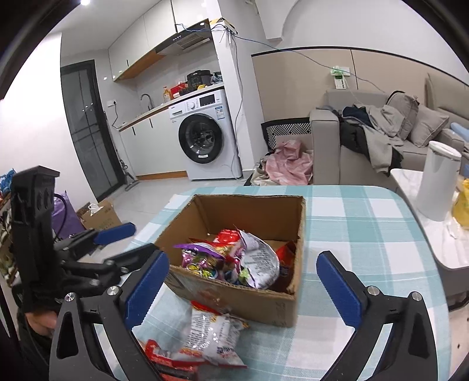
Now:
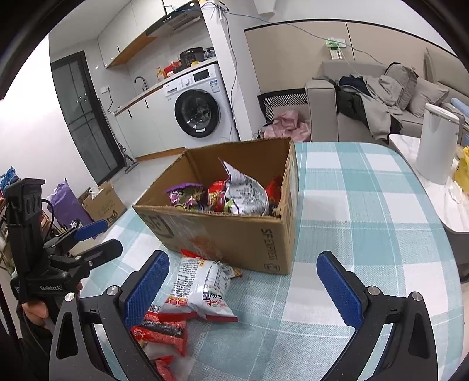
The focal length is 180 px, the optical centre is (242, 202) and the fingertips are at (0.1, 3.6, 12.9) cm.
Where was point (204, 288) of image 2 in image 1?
[218, 344]
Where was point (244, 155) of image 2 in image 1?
[256, 210]
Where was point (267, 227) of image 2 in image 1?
[281, 301]
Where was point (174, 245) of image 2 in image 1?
[183, 294]
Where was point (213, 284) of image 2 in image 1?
[226, 340]
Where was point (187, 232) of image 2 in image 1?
[199, 289]
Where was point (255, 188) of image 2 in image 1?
[267, 251]
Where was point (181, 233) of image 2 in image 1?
[193, 289]
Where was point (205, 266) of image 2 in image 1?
[218, 322]
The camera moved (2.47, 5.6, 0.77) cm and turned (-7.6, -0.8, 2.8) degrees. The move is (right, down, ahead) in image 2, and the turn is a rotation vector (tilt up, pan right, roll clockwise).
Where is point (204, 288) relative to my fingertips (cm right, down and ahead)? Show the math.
Same point in image 1: (218, 344)
Lens distortion: large, but it mostly cancels out here
With the camera's turn undone = (218, 344) rotated by (7.6, 0.8, -2.8) degrees = (228, 309)
Disparity in x = 228 - 204 = 24 px
Pixels from centre = 228 - 242 = -14 px
Depth = (focal length · move right - pixels from centre · move ahead) / disparity = (180 · 2.47 - (-14) · 0.77) / 24 = (444.6 - (-10.78)) / 24 = 455.38 / 24 = 19.0 cm
Right of the camera ≈ -4.5 cm
Down from the camera ≈ 10.1 cm
Offset = (right, down, depth) - fingertips = (-4.5, 10.1, 19.0) - (0.1, 3.6, 12.9) = (-4.6, 6.5, 6.1) cm
Between the fingers? no
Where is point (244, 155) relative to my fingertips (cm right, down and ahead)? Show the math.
Same point in image 1: (256, 210)
Lens distortion: small
With the camera's turn undone = (256, 210) rotated by (7.6, 0.8, -2.8) degrees = (258, 185)
Disparity in y = 185 - 155 = 30 px
Pixels from centre = 185 - 202 = -17 px
Depth = (focal length · move down - pixels from centre · move ahead) / disparity = (180 · 5.6 - (-17) · 0.77) / 30 = (1008 - (-13.09)) / 30 = 1021.09 / 30 = 34.0 cm
Right of the camera = (x - centre x) · depth / focal length = (244 - 242) · 34.0 / 180 = 0.4 cm
Down from the camera = (y - centre y) · depth / focal length = (155 - 202) · 34.0 / 180 = -8.9 cm
Offset = (right, down, depth) - fingertips = (0.4, -8.9, 34.0) - (0.1, 3.6, 12.9) = (0.3, -12.5, 21.1) cm
Between the fingers? no
